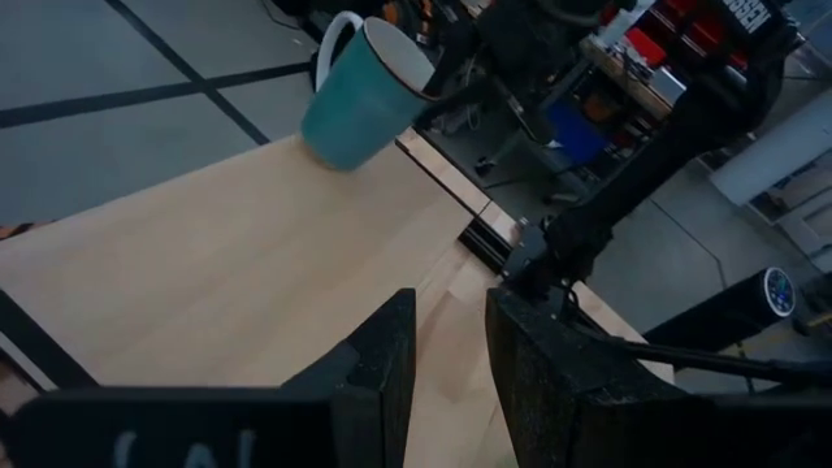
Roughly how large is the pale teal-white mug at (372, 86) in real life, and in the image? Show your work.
True size ≈ 13.9 cm
Edges: (351, 170), (389, 24)
Apparent size = √((389 − 351)² + (170 − 24)²) = 151 px
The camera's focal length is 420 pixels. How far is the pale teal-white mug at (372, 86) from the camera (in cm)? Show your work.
Depth = focal length × true size / apparent size = 420 × 13.9 / 151 = 38.7 cm
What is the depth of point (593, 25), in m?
0.34
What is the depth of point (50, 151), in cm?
132.3
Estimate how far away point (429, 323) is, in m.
0.58
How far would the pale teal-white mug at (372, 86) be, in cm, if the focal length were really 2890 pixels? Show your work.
Depth = focal length × true size / apparent size = 2890 × 13.9 / 151 = 266.0 cm
